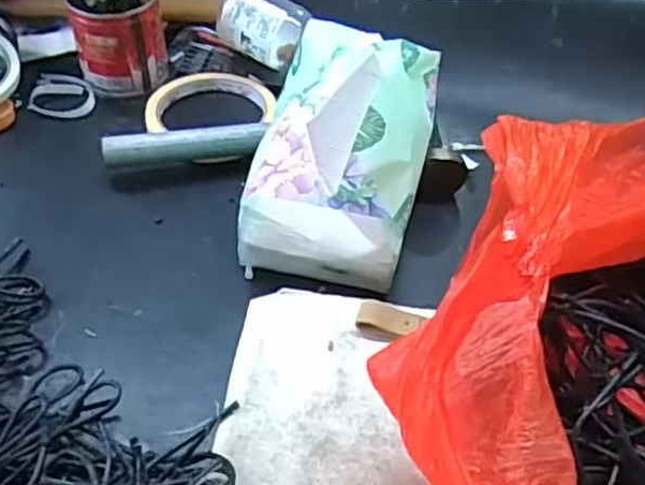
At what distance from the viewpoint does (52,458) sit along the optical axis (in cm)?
31.3

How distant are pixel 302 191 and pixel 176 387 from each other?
0.397 feet

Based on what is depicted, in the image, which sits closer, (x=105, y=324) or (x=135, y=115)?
(x=105, y=324)

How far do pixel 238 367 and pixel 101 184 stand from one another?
0.634 feet

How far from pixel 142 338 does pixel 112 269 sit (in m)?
0.057

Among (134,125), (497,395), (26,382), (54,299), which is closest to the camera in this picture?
(497,395)

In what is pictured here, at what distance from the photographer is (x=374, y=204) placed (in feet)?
1.243

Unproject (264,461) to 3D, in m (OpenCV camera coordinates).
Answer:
(-0.025, 0.096, 0.317)

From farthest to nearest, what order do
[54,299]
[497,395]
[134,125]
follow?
[134,125] > [54,299] > [497,395]

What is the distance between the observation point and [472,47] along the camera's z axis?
0.561m

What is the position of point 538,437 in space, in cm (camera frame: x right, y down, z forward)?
(7.7, 7.0, 25.7)

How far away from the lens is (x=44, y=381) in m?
0.366

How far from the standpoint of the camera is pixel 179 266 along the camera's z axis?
435 millimetres

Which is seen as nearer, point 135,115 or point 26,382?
point 26,382

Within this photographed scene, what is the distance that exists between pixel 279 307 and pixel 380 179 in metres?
0.086

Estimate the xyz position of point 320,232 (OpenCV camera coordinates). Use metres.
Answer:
(-0.001, -0.005, 0.387)

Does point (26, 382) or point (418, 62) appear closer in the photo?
point (26, 382)

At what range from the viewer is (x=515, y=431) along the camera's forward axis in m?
0.258

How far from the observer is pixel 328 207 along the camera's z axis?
0.378 meters

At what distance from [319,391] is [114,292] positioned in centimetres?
14.5

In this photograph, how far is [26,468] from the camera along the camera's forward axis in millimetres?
316

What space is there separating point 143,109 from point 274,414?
0.925 ft

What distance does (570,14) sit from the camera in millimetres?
549
